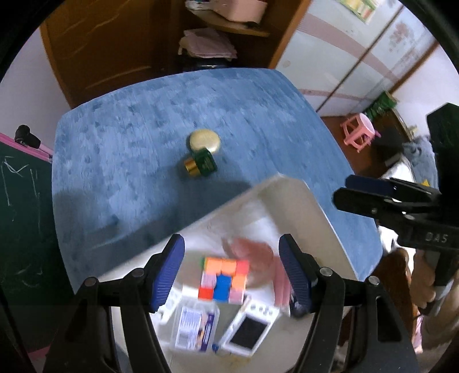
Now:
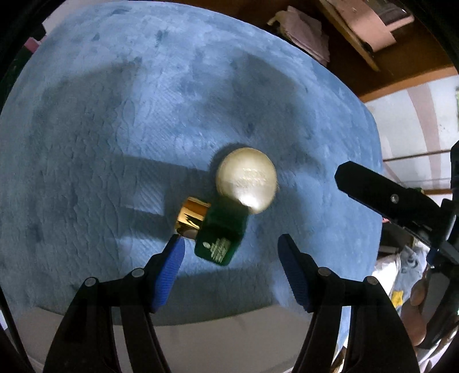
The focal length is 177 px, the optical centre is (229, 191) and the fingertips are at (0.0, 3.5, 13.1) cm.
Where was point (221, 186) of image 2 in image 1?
[194, 149]
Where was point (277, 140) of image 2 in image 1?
[211, 121]
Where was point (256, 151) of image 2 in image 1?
[202, 130]
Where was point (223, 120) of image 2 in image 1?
[182, 127]
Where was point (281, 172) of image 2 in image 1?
[220, 132]
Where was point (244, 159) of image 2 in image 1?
[198, 135]
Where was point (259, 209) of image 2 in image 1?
[215, 150]
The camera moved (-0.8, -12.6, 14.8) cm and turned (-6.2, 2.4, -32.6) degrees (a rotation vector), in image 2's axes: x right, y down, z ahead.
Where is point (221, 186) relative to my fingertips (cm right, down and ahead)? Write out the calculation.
Match in image 1: (194, 149)
Lens distortion: small
Without the rotation = (194, 149) rotated by (6.2, -2.4, 32.6) degrees = (220, 114)
Parallax in y = 114 - 186 = -72 px
Pixels from centre = 114 - 191 = -77 px
Depth = (focal length * move down - pixels from centre * move ahead) / parallax = (177 * (-12.6) - (-77) * 14.8) / (-72) = (-2230.2 - (-1139.6)) / (-72) = -1090.6 / (-72) = 15.1 cm
Right of the camera = (x - centre x) * depth / focal length = (221 - 229) * 15.1 / 177 = -0.7 cm
Down from the camera = (y - centre y) * depth / focal length = (186 - 191) * 15.1 / 177 = -0.4 cm
From the fingertips = (right, down, depth) - fingertips = (-0.7, -0.4, 15.1) - (0.0, 3.5, 13.1) = (-0.7, -3.9, 2.0) cm
Between the fingers? no
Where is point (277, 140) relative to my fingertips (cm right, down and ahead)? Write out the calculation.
Match in image 1: (211, 121)
Lens distortion: too large to triangulate
Estimated depth ~ 17.3 cm
Right of the camera ~ 5.0 cm
Down from the camera ~ -5.4 cm
From the fingertips = (right, down, depth) - fingertips = (5.0, -5.4, 17.3) - (0.0, 3.5, 13.1) = (5.0, -8.9, 4.2) cm
Between the fingers? no
